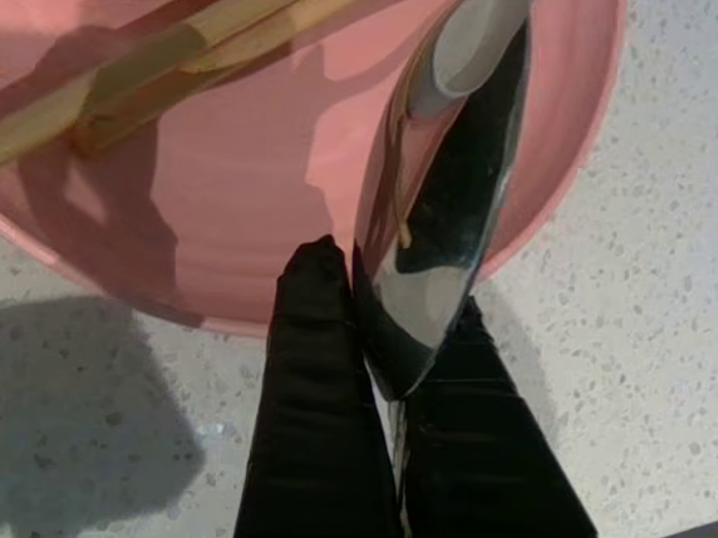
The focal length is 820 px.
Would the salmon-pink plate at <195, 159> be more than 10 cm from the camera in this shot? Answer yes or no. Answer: yes
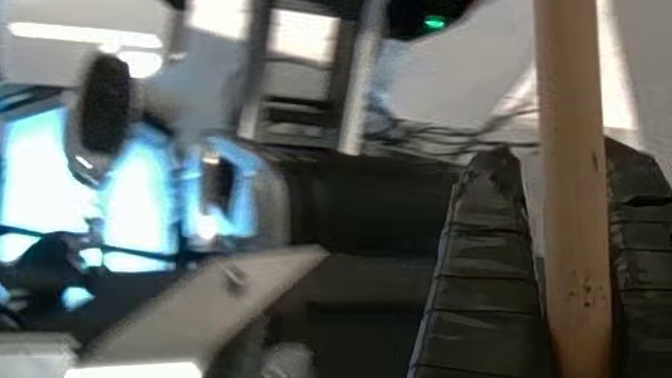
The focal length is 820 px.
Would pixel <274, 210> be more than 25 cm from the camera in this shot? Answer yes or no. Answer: yes
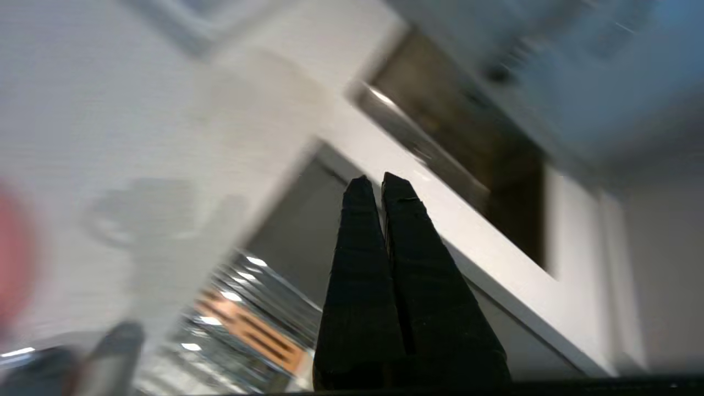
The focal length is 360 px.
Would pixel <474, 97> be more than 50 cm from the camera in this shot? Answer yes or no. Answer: yes
